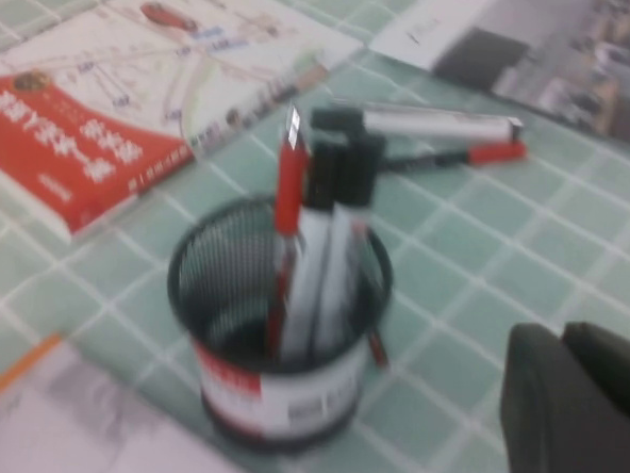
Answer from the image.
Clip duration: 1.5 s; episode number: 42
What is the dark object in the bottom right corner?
It looks like part of the black gripper.

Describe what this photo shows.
A black mesh cup with a red and white label stands on a green tiled surface, holding a red pen and black-capped markers. A marker and a red and black pen lie behind it, with printed papers or booklets around. The picture is blurry, and part of a dark gripper shows at the lower right.

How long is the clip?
1.5 s

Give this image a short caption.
Mesh pen cup on a green tiled surface

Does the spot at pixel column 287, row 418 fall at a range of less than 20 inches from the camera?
Yes

